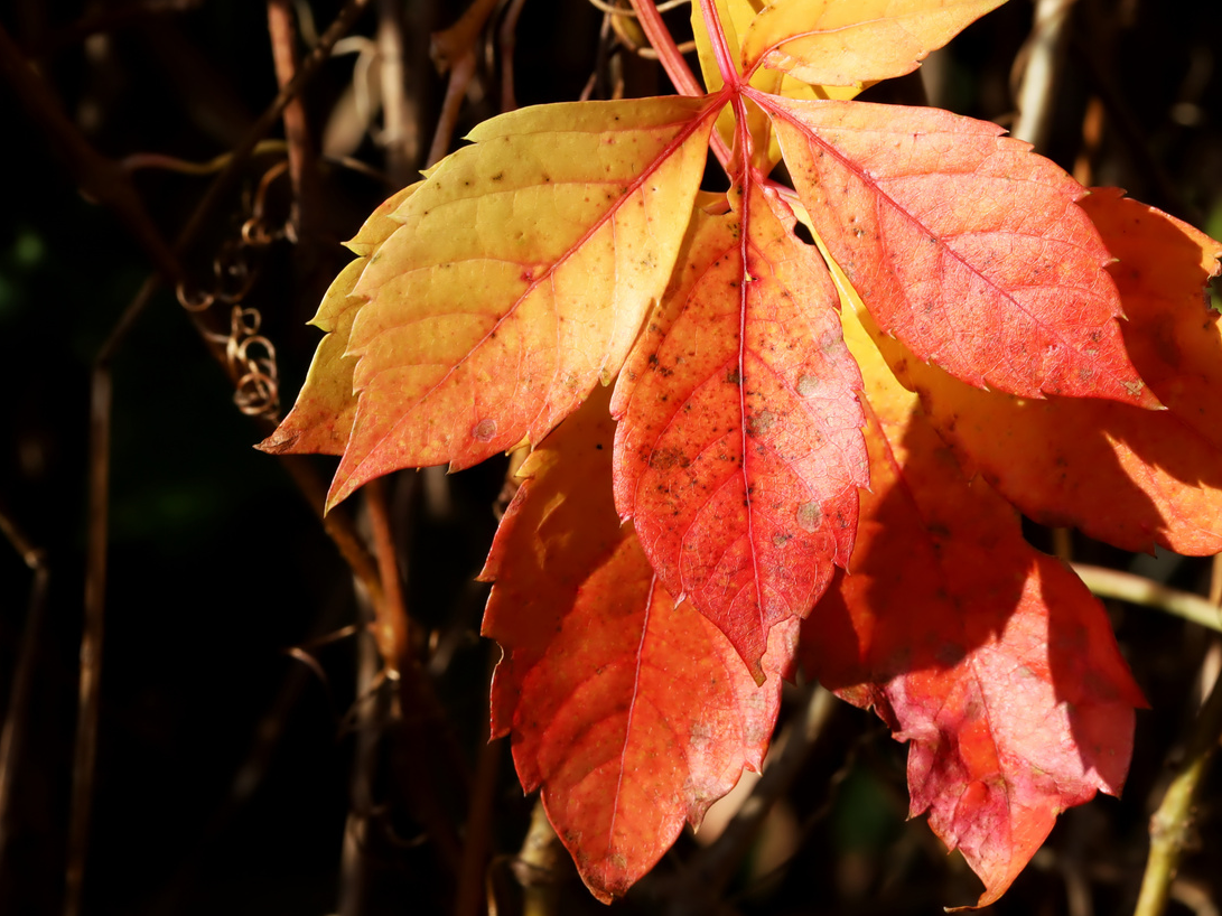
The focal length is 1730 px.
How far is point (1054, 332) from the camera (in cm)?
20.7
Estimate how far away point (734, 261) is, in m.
0.216
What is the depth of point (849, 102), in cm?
21.7
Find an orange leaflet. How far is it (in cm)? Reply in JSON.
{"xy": [968, 645], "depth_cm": 23.1}
